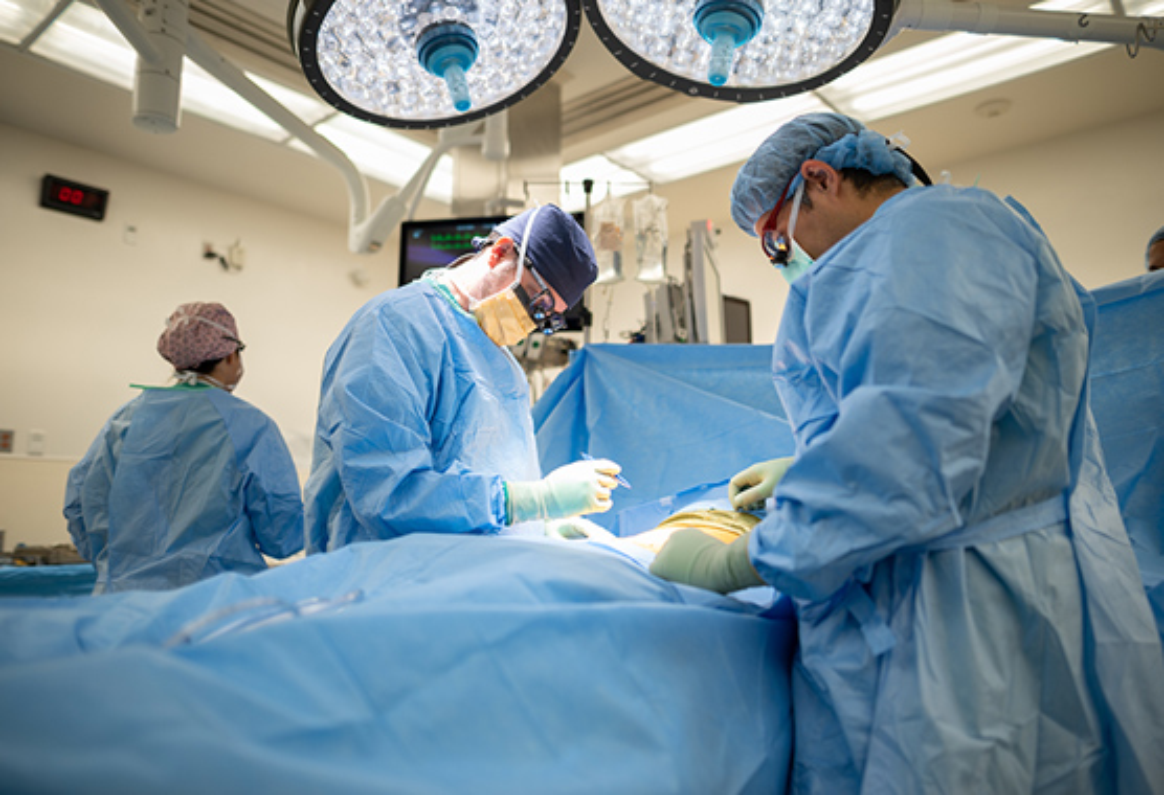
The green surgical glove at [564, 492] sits 178 cm from the camera.
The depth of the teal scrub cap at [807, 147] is 155 cm.
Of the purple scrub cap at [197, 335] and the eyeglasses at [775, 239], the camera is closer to the eyeglasses.
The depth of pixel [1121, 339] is 183 cm.
